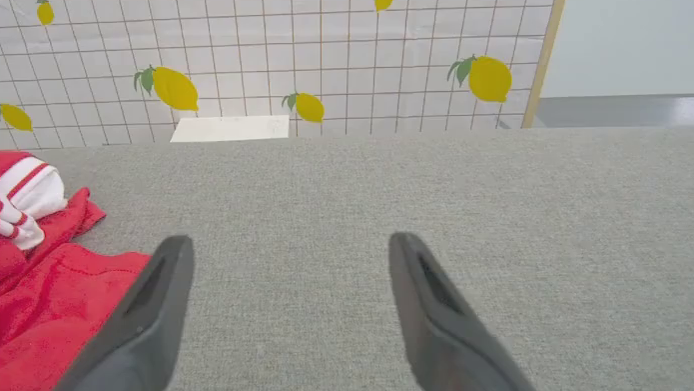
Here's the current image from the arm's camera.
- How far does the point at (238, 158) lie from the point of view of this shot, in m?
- 0.411 m.
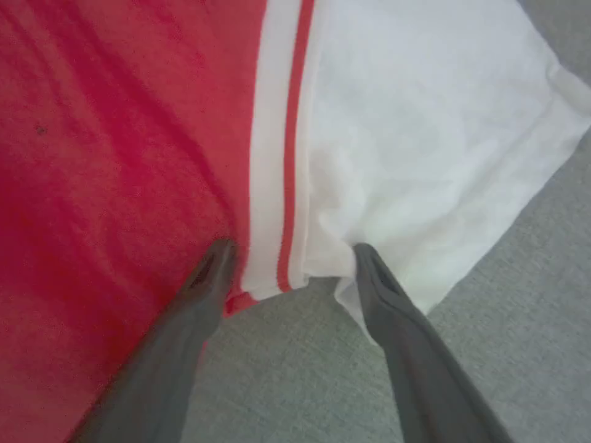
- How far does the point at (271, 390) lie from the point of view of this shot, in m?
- 0.111 m.
